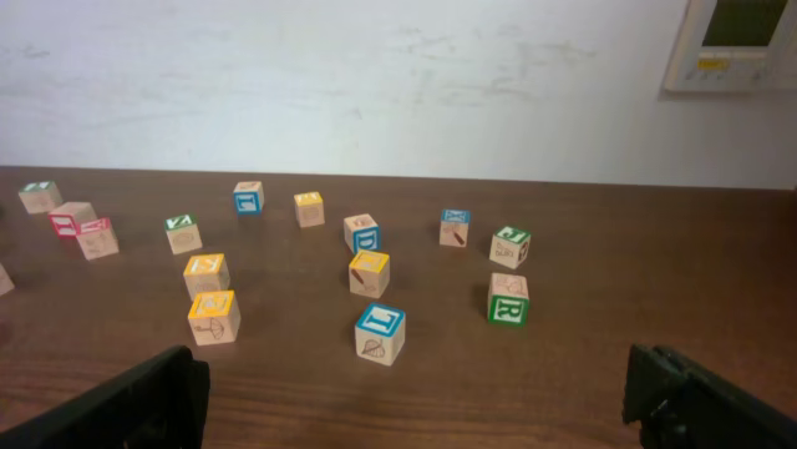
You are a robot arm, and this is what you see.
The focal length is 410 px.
* **the wooden cube @ [214, 317] lateral offset from jaws (millimeters; positive means left):** 142
* **lateral gap from the gripper to the green-faced cube @ [511, 238] (millimeters; positive means left):** -120
* **remaining stroke from the fingertips to the wooden cube @ [214, 317] (millimeters):** 183
* **gripper advance to level with the green-faced cube @ [511, 238] (millimeters):** 309
